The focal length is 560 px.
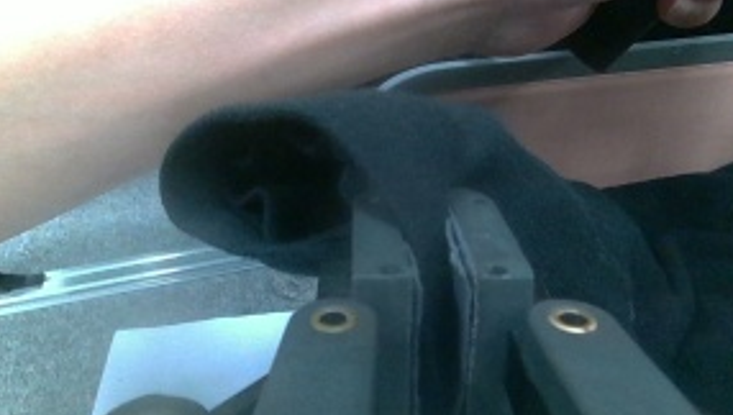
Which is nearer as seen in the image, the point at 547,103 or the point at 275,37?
the point at 275,37

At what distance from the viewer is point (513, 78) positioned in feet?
0.756

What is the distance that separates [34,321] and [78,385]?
7.95 inches

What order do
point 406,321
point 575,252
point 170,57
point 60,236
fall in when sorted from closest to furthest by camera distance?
point 406,321 < point 575,252 < point 170,57 < point 60,236

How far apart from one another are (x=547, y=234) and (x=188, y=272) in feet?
3.751

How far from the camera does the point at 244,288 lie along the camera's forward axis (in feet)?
3.771

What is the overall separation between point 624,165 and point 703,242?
48 mm

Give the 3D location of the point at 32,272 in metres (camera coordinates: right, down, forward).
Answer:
(-0.729, 0.142, 1.212)

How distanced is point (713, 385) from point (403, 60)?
15.3 cm

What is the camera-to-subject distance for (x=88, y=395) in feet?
3.269

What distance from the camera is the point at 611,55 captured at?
0.193 meters

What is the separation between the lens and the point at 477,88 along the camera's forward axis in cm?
23.1

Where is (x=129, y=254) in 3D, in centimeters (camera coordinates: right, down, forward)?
(-52.3, 10.4, 123.0)

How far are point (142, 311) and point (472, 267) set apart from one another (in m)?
1.157

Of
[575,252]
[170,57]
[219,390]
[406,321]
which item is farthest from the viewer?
[219,390]

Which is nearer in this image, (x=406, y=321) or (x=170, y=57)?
(x=406, y=321)

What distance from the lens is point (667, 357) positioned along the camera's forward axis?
0.199 metres

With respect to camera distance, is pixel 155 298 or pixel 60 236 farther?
pixel 60 236

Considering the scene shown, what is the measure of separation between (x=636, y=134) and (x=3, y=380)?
1164 mm

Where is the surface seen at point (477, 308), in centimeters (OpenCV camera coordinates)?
(1.6, 1.4, 7.8)

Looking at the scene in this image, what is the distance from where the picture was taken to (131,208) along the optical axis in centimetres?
133.8

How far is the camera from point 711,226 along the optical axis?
24.7 centimetres

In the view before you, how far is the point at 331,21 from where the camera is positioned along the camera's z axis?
0.157 metres
